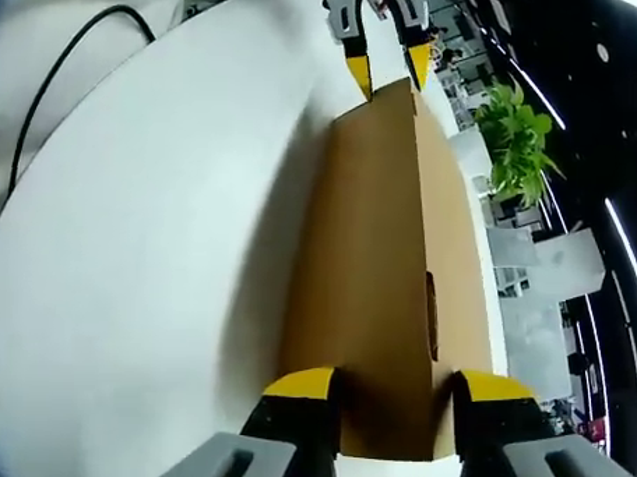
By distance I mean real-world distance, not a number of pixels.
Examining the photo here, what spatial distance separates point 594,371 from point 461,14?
299.37 inches

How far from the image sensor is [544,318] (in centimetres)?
87.9

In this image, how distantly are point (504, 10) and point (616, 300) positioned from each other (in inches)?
214.92

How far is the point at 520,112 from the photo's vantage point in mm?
602

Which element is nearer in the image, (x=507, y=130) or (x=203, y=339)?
(x=203, y=339)

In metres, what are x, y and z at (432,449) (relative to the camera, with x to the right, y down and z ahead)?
(0.036, 0.078, 0.081)

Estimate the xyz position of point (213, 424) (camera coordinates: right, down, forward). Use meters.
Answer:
(-0.056, 0.087, 0.114)

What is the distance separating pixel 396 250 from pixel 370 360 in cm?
5.6

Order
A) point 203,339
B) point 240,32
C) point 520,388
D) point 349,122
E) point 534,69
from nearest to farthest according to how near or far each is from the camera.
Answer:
1. point 520,388
2. point 203,339
3. point 240,32
4. point 349,122
5. point 534,69

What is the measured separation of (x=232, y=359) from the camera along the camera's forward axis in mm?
138

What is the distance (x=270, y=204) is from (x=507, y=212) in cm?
562.5

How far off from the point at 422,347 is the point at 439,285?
39mm

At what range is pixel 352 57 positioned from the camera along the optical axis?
0.243 metres

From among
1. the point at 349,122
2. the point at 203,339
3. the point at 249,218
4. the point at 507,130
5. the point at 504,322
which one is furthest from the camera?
the point at 504,322

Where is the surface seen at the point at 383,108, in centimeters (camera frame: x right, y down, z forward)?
(5.3, -11.6, 23.7)

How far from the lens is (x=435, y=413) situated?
9.0 cm

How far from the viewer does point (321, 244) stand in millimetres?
187

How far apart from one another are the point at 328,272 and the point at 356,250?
2.1cm

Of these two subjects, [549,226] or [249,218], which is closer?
[249,218]

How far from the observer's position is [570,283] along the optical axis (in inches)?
151.90

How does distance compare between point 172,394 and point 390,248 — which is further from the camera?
point 390,248

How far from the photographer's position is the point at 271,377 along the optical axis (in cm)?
15.1

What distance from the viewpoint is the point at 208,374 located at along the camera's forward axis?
0.408 feet
